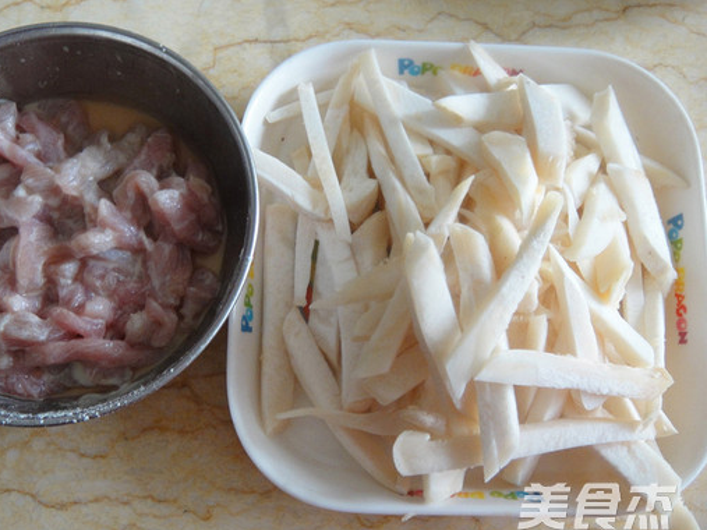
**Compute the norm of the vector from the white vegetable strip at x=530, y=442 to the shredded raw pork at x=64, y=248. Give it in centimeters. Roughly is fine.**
20 cm

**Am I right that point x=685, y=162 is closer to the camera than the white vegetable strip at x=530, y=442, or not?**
no

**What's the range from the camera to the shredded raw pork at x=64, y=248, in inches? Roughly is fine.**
17 in

